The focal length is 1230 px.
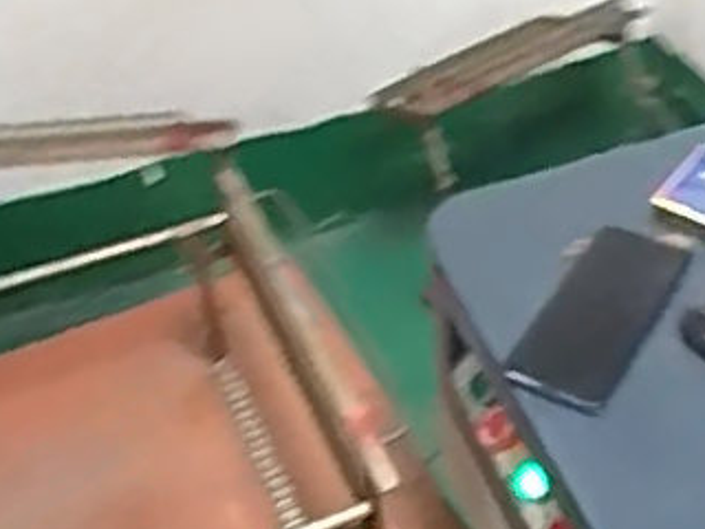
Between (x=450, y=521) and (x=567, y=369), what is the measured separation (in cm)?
34.3

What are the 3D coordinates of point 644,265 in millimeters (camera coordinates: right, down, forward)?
(209, 1, 861)

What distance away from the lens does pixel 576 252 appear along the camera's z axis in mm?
905

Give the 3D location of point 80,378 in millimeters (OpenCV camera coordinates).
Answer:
(-272, 117, 1286)

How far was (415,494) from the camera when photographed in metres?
1.146

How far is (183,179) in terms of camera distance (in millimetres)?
2001

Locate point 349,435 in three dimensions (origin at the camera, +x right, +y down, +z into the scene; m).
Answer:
(-0.001, 0.131, 0.938)

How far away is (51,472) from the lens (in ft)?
4.117

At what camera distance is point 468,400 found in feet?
3.090

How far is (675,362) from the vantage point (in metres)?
0.813

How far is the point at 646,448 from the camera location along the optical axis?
2.550 ft

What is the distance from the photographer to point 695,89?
81.87 inches

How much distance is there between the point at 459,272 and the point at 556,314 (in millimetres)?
143

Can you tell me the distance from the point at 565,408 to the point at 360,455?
0.188m

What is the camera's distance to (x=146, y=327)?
136.9 cm
